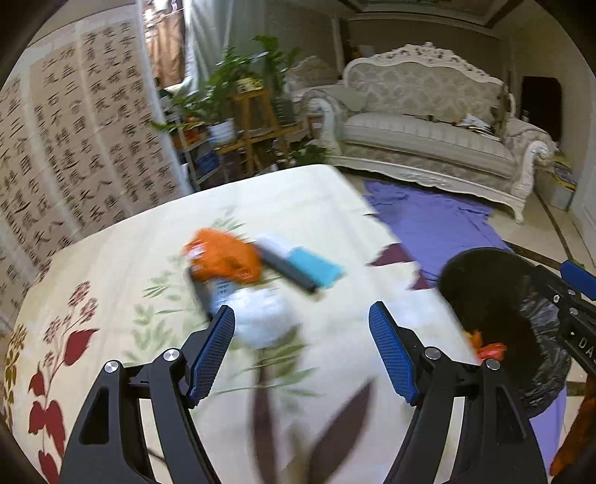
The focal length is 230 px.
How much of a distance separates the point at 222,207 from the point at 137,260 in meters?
0.153

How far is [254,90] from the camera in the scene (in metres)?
1.058

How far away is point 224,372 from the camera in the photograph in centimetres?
14.7

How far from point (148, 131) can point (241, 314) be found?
1.141 meters

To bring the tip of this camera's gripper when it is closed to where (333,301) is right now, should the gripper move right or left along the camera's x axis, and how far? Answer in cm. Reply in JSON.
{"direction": "right", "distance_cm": 2.7}

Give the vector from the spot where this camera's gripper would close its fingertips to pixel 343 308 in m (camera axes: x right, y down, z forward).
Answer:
(0.034, 0.011, 0.047)

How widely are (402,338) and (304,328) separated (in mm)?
98

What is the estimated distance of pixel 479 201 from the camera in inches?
49.89

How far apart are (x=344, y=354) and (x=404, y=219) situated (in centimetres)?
124.7

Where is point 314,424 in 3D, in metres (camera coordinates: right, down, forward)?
(0.008, 0.111, 0.115)

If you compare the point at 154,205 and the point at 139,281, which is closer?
the point at 139,281

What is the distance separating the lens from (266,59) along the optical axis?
38.23 inches

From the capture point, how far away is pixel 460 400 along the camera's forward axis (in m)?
0.103

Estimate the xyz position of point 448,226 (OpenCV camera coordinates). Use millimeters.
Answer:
(866, -143, 1139)

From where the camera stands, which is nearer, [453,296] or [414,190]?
[453,296]

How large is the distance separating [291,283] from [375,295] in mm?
75

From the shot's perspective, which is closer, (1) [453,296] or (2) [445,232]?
(1) [453,296]

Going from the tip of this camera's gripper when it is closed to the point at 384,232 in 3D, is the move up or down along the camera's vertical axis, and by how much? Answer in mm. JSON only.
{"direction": "up", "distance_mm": 55}

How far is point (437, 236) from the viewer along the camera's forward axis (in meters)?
1.091

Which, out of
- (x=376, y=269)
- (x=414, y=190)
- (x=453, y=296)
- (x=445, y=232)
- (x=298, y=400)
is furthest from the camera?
(x=414, y=190)

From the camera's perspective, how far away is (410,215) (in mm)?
1250

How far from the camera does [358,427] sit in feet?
0.356

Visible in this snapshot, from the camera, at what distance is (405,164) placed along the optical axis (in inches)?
54.19

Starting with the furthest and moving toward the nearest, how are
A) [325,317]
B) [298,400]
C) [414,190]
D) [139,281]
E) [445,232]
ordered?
[414,190]
[445,232]
[139,281]
[325,317]
[298,400]

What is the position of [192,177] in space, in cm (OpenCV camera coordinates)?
(-70.3, -47.1, 131.0)

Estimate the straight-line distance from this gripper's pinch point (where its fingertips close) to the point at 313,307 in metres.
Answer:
0.054

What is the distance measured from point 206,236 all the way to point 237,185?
0.701 ft
